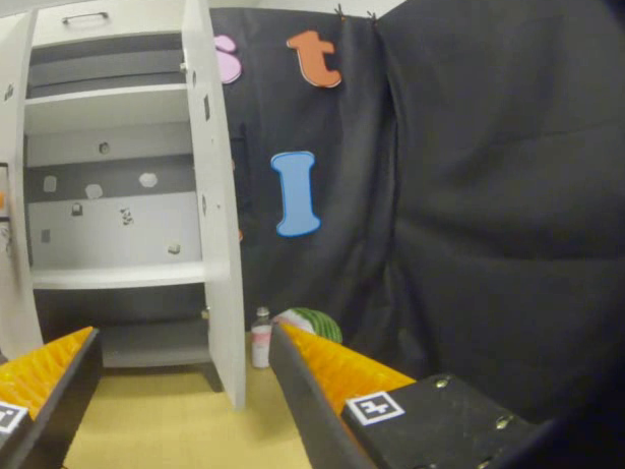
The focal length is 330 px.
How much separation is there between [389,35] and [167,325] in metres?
1.50

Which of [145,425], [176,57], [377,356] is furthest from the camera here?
[377,356]

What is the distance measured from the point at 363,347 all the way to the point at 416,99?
1106mm

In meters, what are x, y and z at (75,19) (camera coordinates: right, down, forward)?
(-0.476, -0.556, 0.429)

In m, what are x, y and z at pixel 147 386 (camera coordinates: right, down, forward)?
(-0.362, 0.451, 0.666)

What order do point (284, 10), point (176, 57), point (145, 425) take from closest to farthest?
1. point (145, 425)
2. point (176, 57)
3. point (284, 10)

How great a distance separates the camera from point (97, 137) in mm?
725

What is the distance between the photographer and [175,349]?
72.0cm

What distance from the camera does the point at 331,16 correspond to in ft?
3.67

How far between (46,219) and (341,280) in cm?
102.4

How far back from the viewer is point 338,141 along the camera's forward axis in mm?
1145

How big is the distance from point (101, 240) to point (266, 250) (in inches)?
20.89

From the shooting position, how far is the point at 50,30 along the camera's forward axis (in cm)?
40.2

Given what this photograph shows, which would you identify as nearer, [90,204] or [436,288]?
[90,204]

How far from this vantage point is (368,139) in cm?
116.1

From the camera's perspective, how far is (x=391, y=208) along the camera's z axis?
1.25 m

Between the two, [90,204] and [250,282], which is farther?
[250,282]

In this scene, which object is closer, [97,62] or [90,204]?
[97,62]

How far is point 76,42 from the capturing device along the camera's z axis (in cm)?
45.0

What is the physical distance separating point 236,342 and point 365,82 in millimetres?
1153

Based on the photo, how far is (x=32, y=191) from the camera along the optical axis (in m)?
0.66

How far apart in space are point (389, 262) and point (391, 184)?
1.105ft

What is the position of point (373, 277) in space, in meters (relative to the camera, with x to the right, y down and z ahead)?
(0.248, 0.188, 1.264)
